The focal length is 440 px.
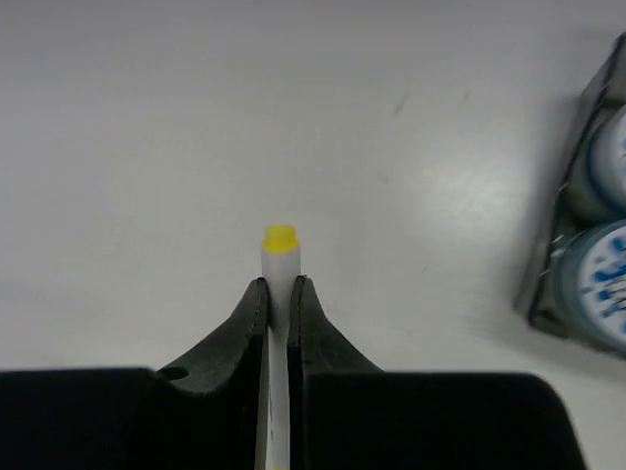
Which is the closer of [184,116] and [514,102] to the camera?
[514,102]

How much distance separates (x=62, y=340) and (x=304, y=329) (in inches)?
13.01

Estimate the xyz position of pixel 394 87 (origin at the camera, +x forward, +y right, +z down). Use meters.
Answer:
(0.306, 0.057, -0.103)

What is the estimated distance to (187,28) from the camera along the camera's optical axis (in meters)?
0.349

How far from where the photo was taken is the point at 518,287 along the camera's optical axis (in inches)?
10.90

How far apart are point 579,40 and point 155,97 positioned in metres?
0.305

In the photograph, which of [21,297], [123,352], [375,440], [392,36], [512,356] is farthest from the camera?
[21,297]

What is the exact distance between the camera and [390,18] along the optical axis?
0.311 m

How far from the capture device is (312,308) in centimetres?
11.4

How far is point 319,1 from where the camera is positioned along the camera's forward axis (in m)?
0.324

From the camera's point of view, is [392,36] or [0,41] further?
[0,41]

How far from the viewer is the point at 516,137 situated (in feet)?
0.935

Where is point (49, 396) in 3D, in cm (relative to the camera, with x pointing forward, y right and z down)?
(3.2, -2.0, 1.2)

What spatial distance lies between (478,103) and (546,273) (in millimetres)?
128

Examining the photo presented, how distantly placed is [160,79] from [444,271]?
0.265 meters

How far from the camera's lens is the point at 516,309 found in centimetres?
27.6

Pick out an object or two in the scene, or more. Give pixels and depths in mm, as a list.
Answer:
- yellow pen (281, 249): 137 mm

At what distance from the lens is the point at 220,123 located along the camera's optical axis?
1.096ft
